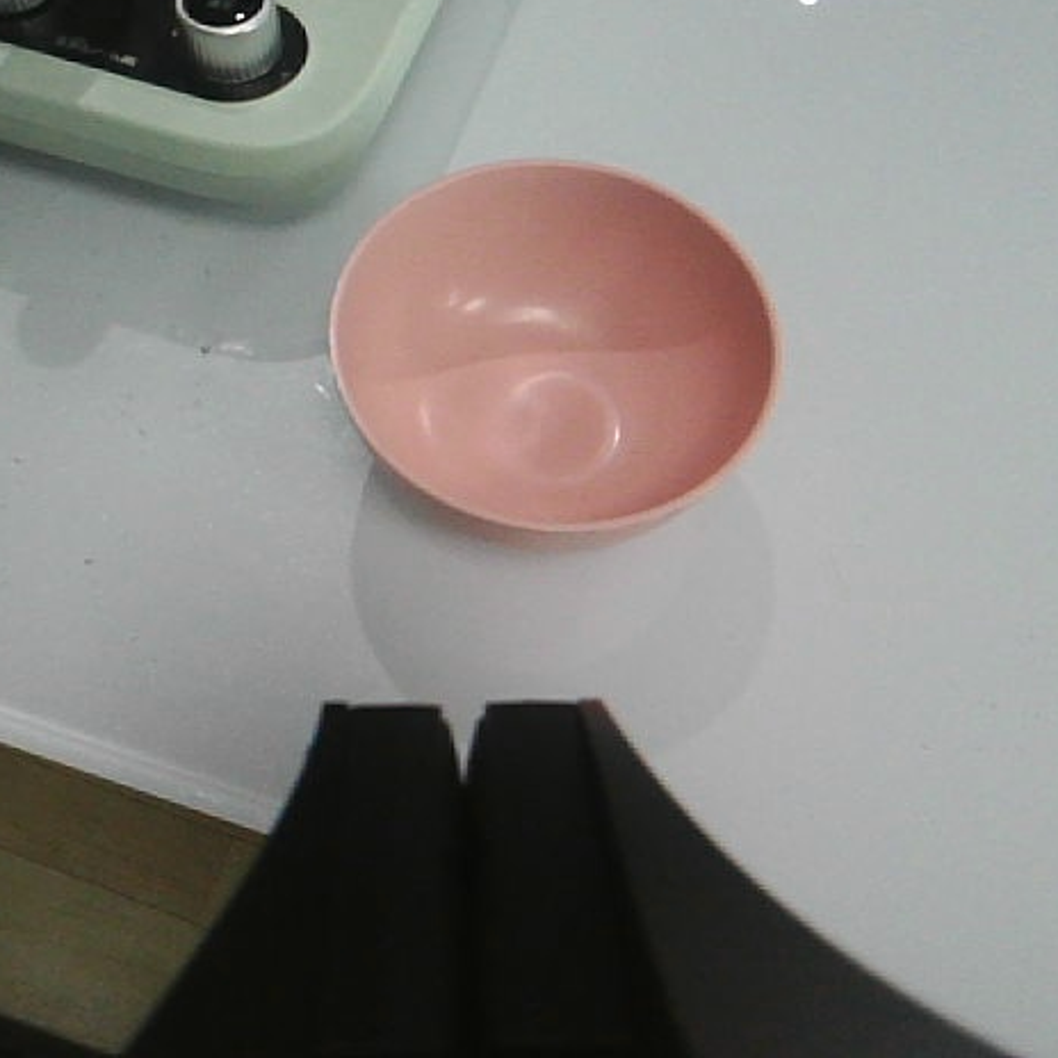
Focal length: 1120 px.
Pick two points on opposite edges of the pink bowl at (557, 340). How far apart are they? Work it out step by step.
Real span ≈ 13.6 cm
Edges: (331, 346), (776, 346)
Span in pixels = 776 − 331 = 445 px
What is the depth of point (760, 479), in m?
0.381
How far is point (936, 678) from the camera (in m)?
0.350
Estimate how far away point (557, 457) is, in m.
0.367
